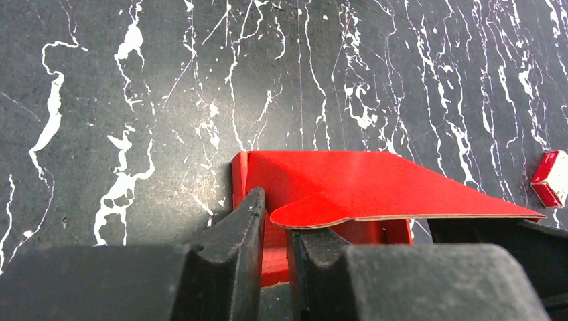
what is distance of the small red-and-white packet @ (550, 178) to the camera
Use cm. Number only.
33.5
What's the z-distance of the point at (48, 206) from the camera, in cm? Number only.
15.2
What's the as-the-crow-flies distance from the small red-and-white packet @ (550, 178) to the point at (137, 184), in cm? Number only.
43.4
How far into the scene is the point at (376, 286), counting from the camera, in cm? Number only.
3.1
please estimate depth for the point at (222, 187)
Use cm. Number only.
19.3
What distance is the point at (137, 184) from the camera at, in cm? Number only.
17.2
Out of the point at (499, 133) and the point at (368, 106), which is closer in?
point at (368, 106)
